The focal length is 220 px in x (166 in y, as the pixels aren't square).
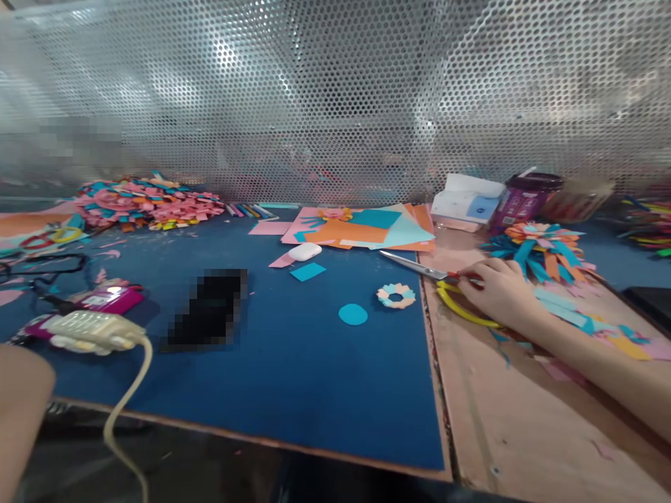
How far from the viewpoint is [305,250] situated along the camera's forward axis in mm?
418

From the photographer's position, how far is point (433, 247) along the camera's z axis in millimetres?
416

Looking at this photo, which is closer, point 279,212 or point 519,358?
point 519,358

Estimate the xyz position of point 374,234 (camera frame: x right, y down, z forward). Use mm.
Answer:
(86, -47, 468)

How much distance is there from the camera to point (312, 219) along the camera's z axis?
1.790ft

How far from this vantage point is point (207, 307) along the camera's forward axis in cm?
32.0

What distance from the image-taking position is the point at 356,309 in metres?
0.297

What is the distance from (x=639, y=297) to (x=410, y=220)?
0.373m

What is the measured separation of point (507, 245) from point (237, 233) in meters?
0.566

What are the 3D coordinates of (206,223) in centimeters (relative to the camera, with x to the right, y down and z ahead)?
(-33.8, -9.9, 59.6)

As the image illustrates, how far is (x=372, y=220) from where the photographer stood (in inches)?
20.70

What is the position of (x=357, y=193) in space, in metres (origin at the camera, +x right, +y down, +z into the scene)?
(0.066, -0.228, 0.645)

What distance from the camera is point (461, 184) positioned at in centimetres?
44.9

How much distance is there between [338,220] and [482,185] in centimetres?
31.5

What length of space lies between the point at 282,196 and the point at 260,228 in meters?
0.279

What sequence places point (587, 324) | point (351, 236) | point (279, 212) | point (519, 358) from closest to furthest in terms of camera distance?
point (519, 358) → point (587, 324) → point (351, 236) → point (279, 212)

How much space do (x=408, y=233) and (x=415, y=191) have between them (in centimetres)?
20.9

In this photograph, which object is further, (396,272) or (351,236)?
(351,236)

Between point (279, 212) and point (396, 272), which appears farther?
point (279, 212)

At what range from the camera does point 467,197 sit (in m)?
0.438

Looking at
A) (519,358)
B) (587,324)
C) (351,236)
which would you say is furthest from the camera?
(351,236)

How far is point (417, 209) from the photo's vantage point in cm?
53.7

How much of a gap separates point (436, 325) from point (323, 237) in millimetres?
298
